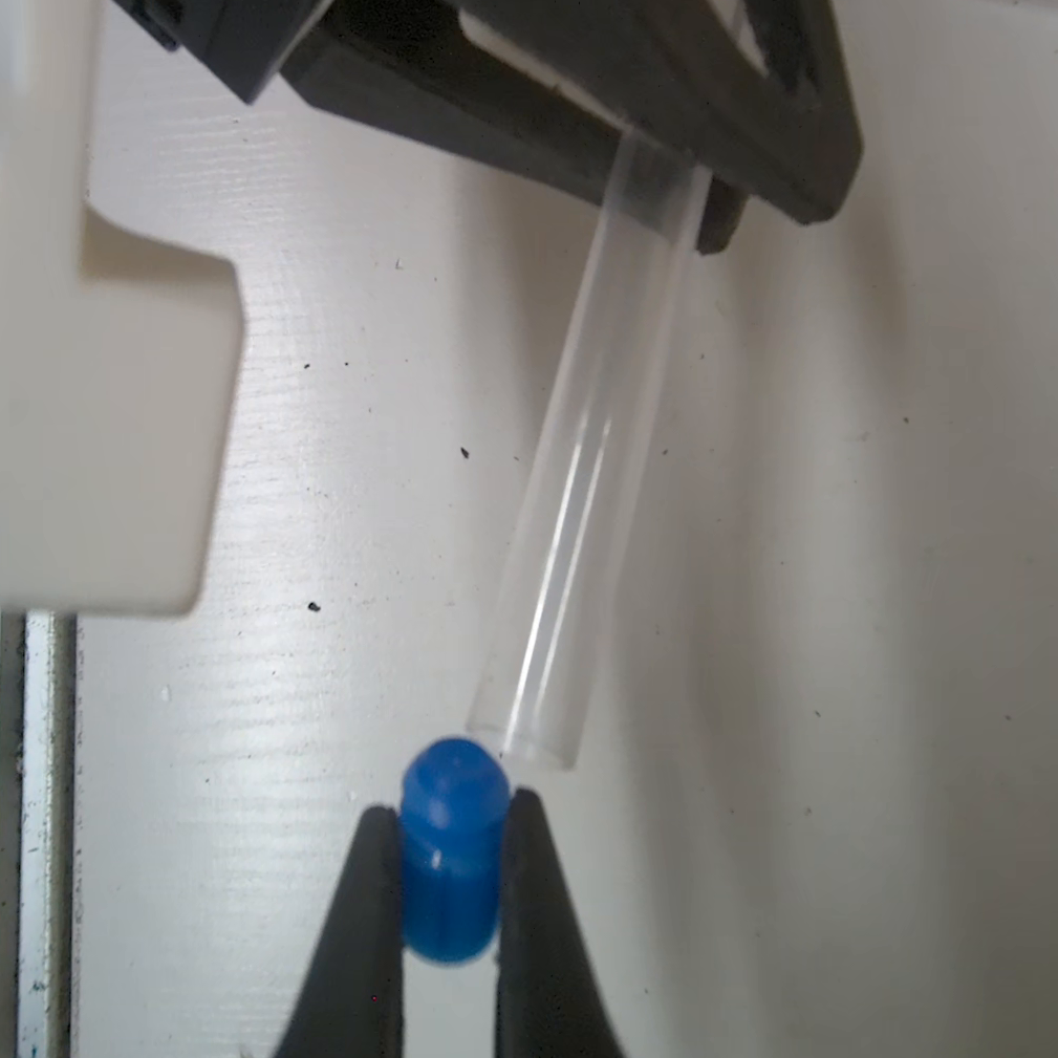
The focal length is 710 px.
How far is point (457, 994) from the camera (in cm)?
18.2
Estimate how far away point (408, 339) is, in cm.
20.5
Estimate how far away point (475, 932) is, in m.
0.086
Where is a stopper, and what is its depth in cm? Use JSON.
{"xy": [450, 851], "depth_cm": 8.5}
